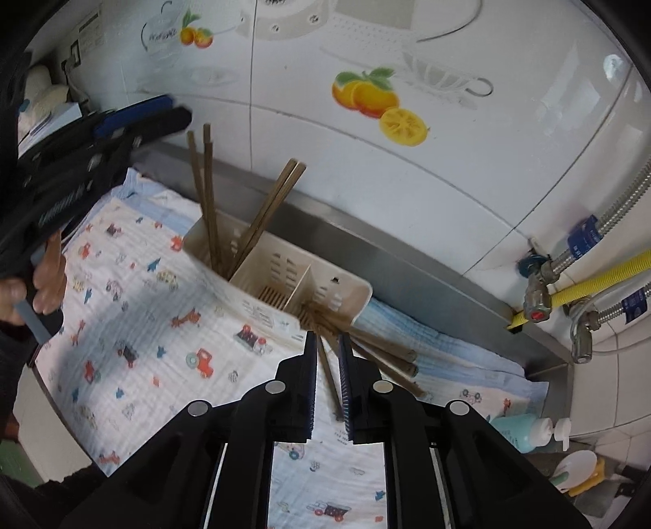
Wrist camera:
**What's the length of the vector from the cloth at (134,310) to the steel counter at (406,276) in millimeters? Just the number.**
416

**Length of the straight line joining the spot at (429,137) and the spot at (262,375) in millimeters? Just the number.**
340

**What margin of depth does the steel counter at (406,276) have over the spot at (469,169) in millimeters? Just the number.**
126

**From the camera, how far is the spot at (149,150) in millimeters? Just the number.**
349

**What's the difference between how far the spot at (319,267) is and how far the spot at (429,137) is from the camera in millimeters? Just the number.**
65

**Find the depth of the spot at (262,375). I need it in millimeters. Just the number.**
312

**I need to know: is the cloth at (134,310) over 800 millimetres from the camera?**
no

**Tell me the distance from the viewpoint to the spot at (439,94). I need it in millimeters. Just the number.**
151

